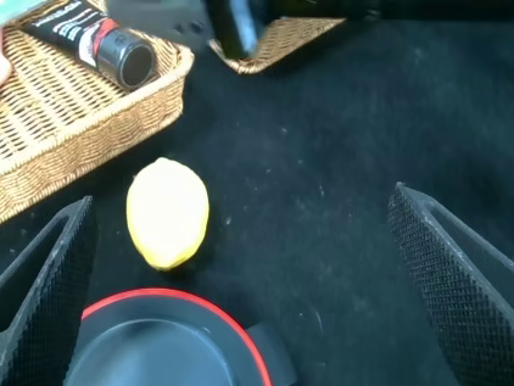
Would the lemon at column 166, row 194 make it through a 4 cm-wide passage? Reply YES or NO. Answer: NO
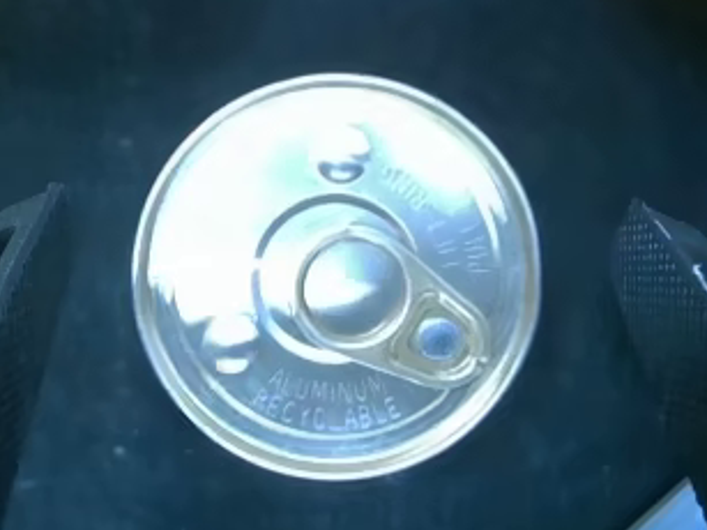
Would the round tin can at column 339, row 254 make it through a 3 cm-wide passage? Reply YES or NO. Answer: NO
